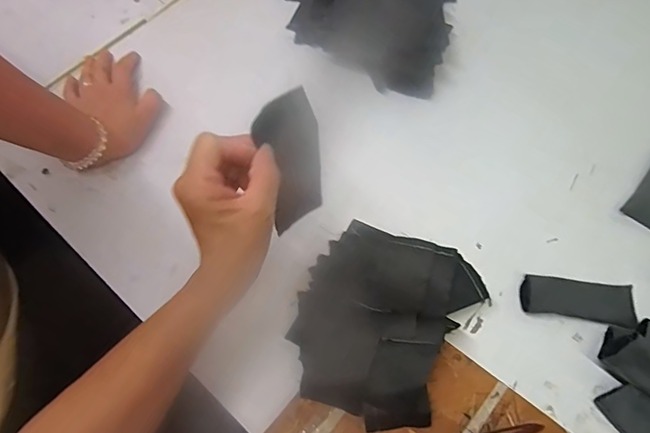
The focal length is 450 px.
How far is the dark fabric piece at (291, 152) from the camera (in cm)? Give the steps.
Edge pixels: (276, 97), (308, 214)
Actual span ≈ 9.7 cm
Span in the image = sqrt((308 - 276)^2 + (214 - 97)^2) = 121 px
Depth = focal length * actual span / span in the image = 450 * 9.7 / 121 = 36.1 cm
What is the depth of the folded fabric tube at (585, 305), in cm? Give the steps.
Edge pixels: (519, 294), (634, 308)
Actual span ≈ 11.1 cm
Span in the image = sqrt((634 - 519)^2 + (308 - 294)^2) = 116 px
Depth = focal length * actual span / span in the image = 450 * 11.1 / 116 = 43.1 cm
